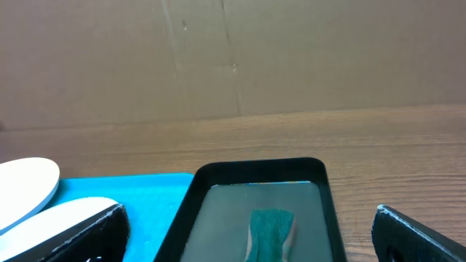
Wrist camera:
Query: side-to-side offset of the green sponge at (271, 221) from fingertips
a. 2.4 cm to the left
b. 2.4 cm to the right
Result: b
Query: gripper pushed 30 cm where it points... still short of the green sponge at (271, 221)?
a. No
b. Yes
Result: a
